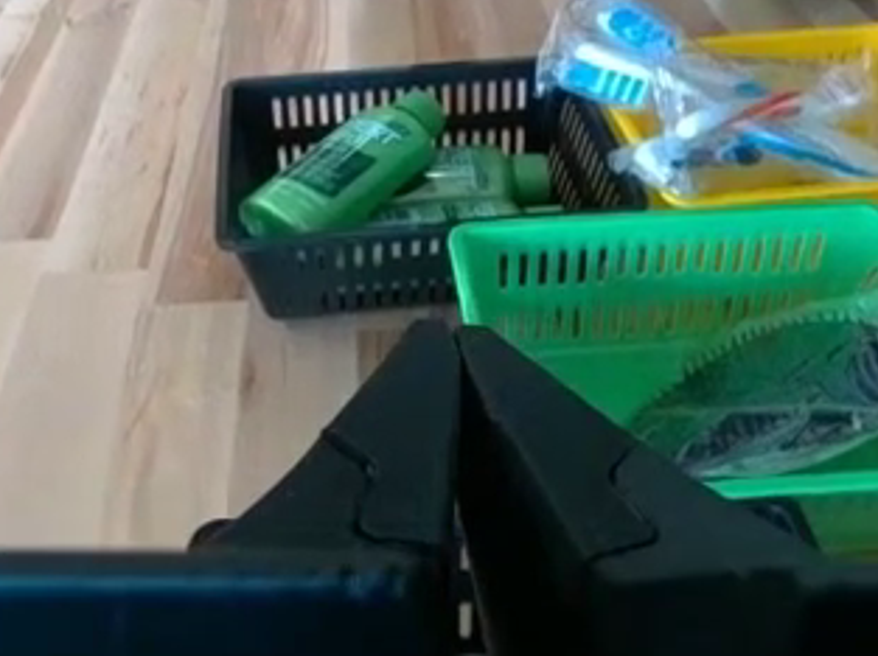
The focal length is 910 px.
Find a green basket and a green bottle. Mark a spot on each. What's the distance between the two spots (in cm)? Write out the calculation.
Green basket: pixel (601, 290), depth ≈ 33.2 cm
Green bottle: pixel (366, 161), depth ≈ 35.6 cm
Difference across the image ≈ 9.9 cm
Depth difference = 35.6 - 33.2 = 2.4 cm
Distance = √(difference across the image² + depth difference²) = √(9.9² + 2.4²) = 10.2 cm
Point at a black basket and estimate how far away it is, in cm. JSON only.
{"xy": [366, 270], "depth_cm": 34.7}
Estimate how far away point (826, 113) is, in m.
0.371
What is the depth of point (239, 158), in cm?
37.9
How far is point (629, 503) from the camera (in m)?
0.065
